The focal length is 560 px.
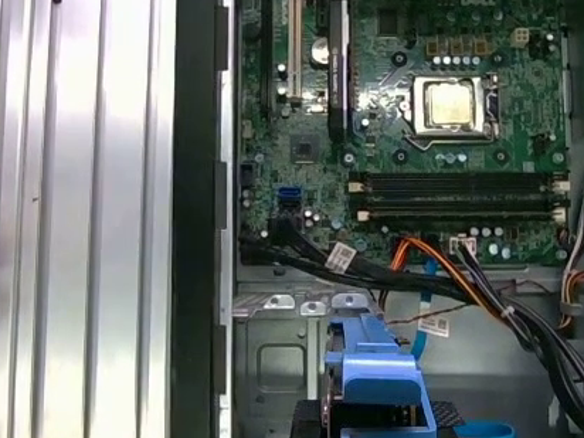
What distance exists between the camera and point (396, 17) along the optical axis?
1.400ft

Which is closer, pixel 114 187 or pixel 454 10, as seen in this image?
pixel 454 10

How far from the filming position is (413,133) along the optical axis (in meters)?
0.42

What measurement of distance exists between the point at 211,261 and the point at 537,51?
0.31m

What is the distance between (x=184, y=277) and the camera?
0.865 ft

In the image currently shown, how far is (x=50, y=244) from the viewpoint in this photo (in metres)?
0.45

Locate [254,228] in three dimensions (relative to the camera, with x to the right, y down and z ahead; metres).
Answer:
(-0.027, 0.007, 0.420)

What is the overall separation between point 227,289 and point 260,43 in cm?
23.4

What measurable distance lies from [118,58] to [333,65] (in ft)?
0.58

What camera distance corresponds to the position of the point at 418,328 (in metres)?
0.36

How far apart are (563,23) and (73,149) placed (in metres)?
0.40

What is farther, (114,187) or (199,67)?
(114,187)

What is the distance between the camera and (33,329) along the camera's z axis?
445 millimetres

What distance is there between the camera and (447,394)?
42.1 cm

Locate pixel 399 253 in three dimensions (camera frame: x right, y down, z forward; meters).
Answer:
(0.072, 0.023, 0.375)

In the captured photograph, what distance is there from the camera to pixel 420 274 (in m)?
0.36

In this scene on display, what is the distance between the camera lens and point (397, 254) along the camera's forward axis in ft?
1.23

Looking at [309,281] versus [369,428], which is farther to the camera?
[309,281]

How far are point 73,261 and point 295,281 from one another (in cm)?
17.4

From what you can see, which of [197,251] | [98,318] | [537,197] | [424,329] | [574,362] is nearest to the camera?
[197,251]

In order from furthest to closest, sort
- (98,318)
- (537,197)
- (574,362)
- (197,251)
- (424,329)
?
1. (98,318)
2. (537,197)
3. (424,329)
4. (574,362)
5. (197,251)

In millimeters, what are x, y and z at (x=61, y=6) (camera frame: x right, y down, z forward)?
(-187, -173, 468)

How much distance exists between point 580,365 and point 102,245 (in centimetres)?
34.8
